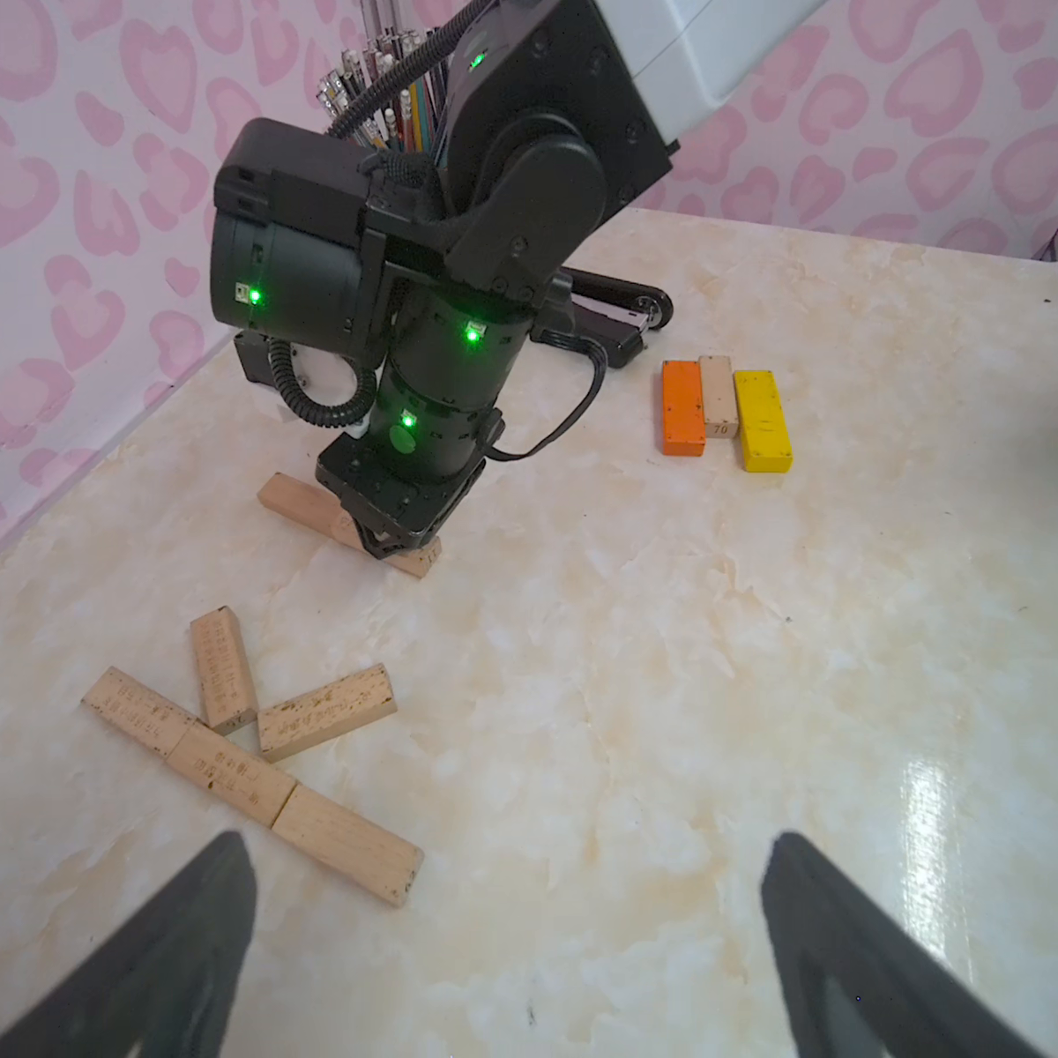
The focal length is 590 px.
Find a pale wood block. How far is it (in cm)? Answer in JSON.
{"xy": [358, 699], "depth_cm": 33.9}
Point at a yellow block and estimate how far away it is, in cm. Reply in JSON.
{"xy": [763, 438], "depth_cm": 42.1}
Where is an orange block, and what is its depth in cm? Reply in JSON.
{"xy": [681, 372], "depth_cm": 46.9}
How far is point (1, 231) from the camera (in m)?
0.426
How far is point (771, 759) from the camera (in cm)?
31.2
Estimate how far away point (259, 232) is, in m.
0.203
